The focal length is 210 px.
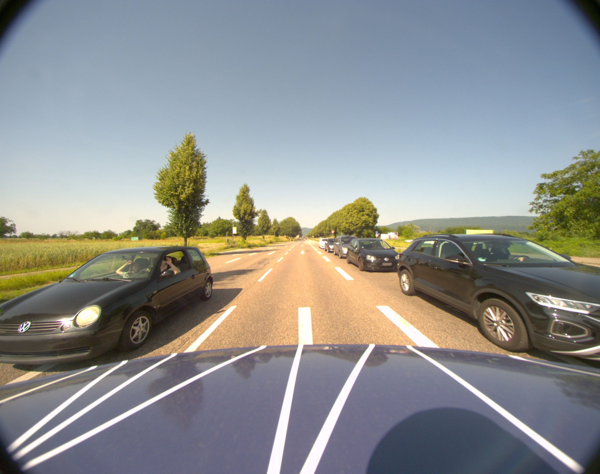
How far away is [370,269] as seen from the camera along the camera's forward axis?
346 inches

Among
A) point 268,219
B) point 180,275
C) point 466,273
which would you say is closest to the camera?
point 466,273

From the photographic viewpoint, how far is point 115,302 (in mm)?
2851

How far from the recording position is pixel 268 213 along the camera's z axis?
60.3 m

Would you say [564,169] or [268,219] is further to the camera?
[268,219]

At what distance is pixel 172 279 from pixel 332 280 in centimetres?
547

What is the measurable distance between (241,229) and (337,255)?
25.1m

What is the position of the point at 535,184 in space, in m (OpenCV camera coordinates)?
(28.51, -6.62, 25.61)

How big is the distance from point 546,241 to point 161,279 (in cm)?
3308

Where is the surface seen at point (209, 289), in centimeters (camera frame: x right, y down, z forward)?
(-239, 132, 551)

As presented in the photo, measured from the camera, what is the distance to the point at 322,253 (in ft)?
67.3

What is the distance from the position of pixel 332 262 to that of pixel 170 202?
1461 centimetres

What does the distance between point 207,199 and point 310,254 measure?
11.8 meters

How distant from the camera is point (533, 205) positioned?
25.1 meters

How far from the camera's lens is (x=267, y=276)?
922cm

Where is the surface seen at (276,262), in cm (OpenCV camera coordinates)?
(-165, 154, 1425)

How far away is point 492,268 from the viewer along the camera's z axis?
4.11m

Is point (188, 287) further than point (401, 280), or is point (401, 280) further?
point (401, 280)

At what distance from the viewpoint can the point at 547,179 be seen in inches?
981

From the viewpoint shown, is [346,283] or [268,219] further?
[268,219]

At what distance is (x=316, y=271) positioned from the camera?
10.2 m

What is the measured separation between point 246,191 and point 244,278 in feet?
106

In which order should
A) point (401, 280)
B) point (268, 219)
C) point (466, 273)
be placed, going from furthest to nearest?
point (268, 219) > point (401, 280) > point (466, 273)
